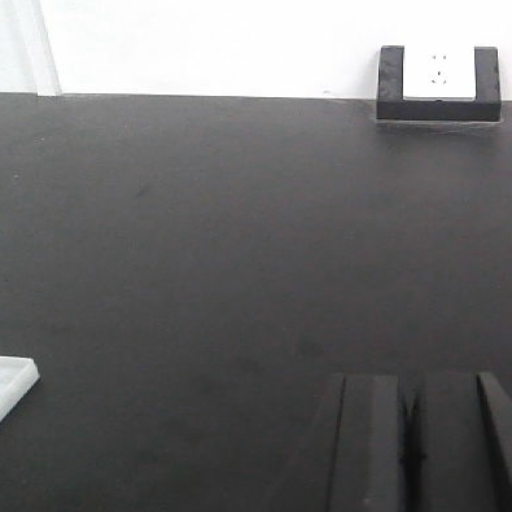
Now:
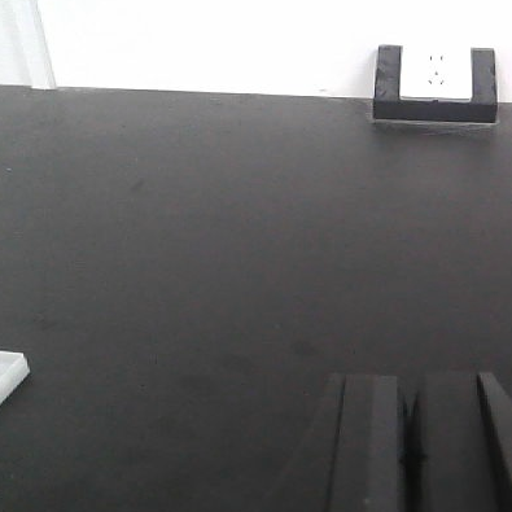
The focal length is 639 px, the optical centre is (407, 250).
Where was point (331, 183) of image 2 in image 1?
[335, 184]
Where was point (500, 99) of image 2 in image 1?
[504, 97]
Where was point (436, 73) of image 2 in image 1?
[438, 72]
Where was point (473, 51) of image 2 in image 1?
[476, 49]
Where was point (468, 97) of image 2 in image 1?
[471, 96]
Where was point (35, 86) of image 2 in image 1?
[40, 93]
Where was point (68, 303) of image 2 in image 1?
[76, 308]
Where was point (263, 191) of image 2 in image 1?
[269, 193]
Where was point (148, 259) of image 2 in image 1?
[155, 263]
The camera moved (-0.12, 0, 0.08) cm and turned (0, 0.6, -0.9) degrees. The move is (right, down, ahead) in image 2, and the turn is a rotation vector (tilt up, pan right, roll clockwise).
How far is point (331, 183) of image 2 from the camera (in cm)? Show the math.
Match in image 1: (335, 184)
Lens distortion: small
With the camera's turn undone = (335, 184) rotated by (0, -0.6, 0.9) degrees = (329, 183)
Shift in x = 329 − 331 = -2 px, too small to triangulate
Depth by eye ≈ 59.8 cm
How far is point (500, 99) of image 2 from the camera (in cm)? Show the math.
Match in image 1: (504, 97)
Lens distortion: small
With the camera's turn undone = (504, 97) rotated by (0, -0.6, 0.9) degrees = (500, 99)
Shift in x = 500 − 500 = 0 px, too small to triangulate
Depth by eye ≈ 84.4 cm
